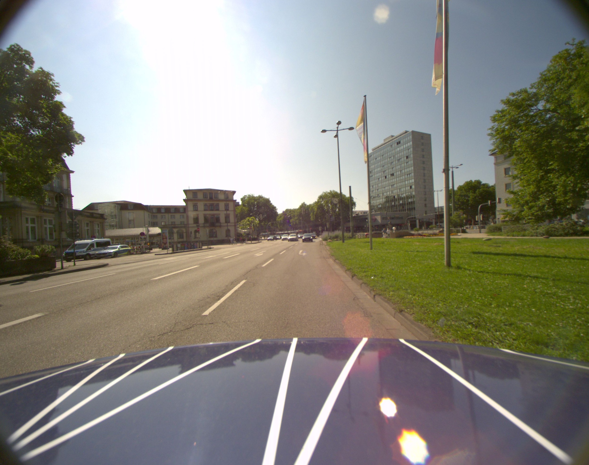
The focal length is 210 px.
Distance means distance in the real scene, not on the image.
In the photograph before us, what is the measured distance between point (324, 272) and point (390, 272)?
2.65 meters

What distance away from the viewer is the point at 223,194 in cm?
6312

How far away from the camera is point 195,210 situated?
5963 cm

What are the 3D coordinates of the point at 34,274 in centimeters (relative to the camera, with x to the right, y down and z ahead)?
(-1382, 208, 1094)

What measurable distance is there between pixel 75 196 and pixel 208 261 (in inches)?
1717

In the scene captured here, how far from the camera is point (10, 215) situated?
24.0m

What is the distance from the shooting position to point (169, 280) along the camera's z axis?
7895 millimetres

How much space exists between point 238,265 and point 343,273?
6047mm

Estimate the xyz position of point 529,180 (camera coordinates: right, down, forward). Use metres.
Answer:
(23.61, -5.45, 20.92)

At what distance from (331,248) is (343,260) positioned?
7.41 m

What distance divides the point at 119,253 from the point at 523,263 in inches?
1375

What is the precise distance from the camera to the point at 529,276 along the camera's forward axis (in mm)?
5574

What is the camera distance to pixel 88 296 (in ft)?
20.5

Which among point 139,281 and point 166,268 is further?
point 166,268

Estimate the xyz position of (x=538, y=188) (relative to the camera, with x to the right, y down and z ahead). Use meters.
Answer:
(24.32, -4.64, 20.73)

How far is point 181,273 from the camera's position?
30.6 feet

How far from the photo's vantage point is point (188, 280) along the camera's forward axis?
25.8 ft

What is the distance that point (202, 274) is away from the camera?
8.94 meters

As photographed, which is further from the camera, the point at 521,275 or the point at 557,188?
the point at 557,188

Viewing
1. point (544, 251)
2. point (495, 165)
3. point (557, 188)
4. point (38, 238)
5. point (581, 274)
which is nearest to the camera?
point (581, 274)

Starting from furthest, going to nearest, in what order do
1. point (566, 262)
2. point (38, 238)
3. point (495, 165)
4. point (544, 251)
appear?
1. point (495, 165)
2. point (38, 238)
3. point (544, 251)
4. point (566, 262)

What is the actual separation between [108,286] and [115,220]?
8654 centimetres

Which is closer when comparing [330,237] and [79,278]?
[79,278]
